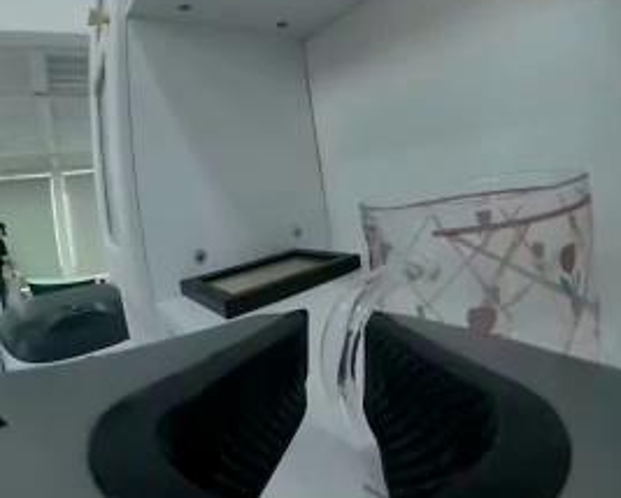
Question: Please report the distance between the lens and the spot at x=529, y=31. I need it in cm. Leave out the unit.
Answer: 22.3

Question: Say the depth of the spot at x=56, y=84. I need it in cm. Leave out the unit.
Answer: 227.1

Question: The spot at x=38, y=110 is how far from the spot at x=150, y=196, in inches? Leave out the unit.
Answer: 133.1

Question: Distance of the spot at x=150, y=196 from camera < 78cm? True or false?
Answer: true

